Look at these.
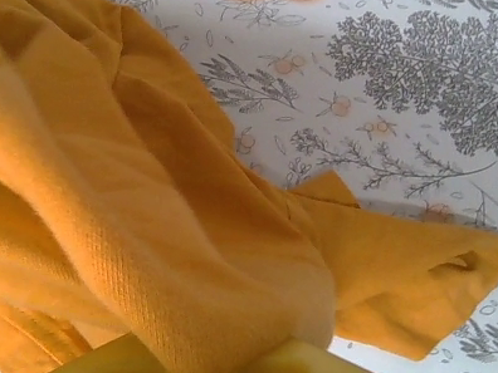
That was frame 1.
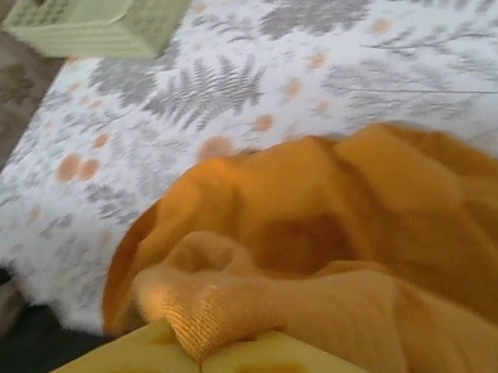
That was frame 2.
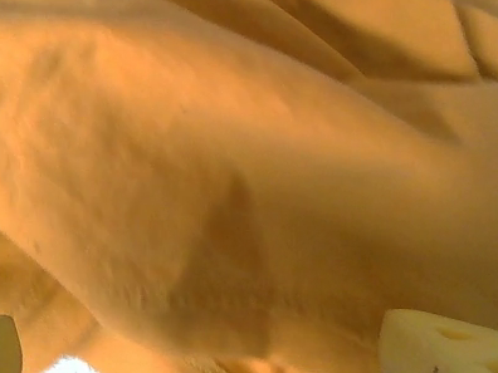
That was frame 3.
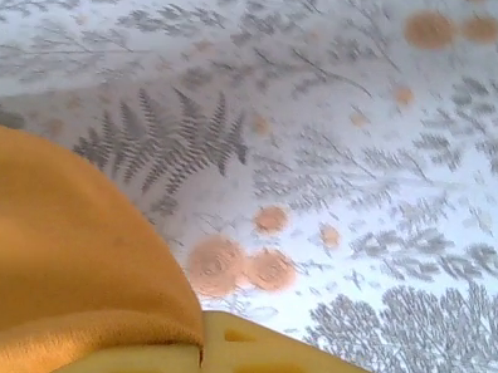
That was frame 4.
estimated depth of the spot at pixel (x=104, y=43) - 0.45 m
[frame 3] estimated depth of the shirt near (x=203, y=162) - 0.12 m
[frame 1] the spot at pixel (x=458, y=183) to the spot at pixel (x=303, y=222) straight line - 0.11 m
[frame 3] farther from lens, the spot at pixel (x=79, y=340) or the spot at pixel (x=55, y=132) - The spot at pixel (x=79, y=340)
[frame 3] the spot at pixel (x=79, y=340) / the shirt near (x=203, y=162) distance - 0.08 m
